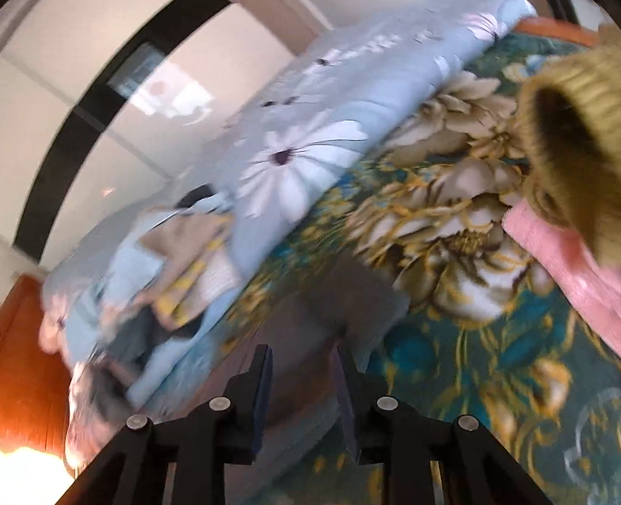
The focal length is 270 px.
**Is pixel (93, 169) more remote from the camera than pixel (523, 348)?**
Yes.

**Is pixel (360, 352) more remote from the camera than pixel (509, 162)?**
No.

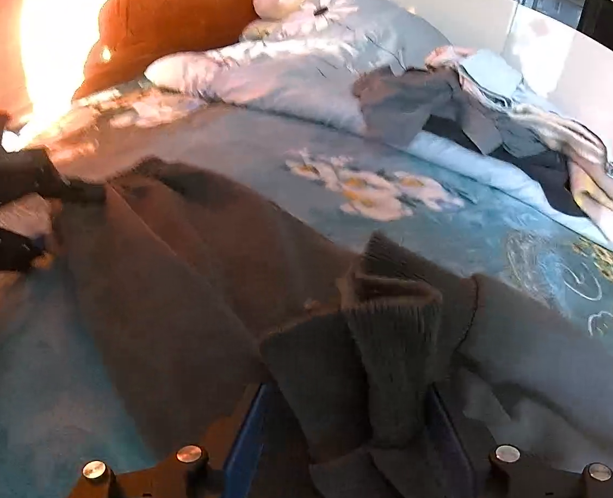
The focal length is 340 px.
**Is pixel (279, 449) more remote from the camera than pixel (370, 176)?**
No.

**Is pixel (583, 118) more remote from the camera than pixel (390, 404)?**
Yes.

